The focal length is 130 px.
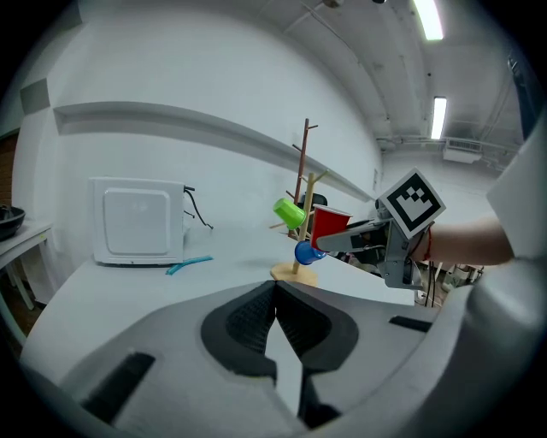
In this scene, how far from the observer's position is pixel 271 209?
48.19 inches

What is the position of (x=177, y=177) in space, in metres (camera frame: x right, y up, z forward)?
(-0.646, 0.267, 0.735)

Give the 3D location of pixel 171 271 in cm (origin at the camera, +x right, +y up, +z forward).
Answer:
(-29.8, -15.9, 30.4)

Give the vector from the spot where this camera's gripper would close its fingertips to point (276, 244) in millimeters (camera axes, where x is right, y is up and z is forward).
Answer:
(8, -99, 610)

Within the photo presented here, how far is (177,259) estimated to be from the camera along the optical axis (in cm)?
33.2

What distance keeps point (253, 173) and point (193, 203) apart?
761mm

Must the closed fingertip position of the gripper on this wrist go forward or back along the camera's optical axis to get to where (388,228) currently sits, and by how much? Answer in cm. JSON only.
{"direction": "forward", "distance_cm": 2.3}

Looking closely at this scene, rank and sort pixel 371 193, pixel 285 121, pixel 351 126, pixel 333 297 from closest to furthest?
pixel 333 297 < pixel 285 121 < pixel 351 126 < pixel 371 193

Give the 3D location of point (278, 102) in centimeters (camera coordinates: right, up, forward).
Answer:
(4.0, 99.2, 90.1)

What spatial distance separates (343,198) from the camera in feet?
6.67

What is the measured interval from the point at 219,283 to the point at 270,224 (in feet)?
3.09

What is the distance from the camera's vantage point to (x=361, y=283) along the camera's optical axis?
389 millimetres

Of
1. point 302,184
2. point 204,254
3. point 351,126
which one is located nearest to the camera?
point 204,254

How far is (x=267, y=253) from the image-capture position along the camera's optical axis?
57.6 centimetres

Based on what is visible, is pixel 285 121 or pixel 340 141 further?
pixel 340 141

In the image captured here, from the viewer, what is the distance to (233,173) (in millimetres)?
962

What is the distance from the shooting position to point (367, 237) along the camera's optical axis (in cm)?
15.9

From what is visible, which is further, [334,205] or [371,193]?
[371,193]

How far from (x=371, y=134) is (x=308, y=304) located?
12.508 feet

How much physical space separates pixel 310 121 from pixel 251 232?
50.02 inches

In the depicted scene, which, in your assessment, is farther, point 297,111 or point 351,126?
point 351,126

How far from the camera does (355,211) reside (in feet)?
8.01

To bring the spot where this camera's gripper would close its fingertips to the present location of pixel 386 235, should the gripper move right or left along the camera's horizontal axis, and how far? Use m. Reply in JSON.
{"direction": "right", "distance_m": 0.141}

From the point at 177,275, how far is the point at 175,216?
0.17m

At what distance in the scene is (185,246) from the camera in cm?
48.0

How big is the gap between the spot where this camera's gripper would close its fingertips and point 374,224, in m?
0.14

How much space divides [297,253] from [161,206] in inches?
15.64
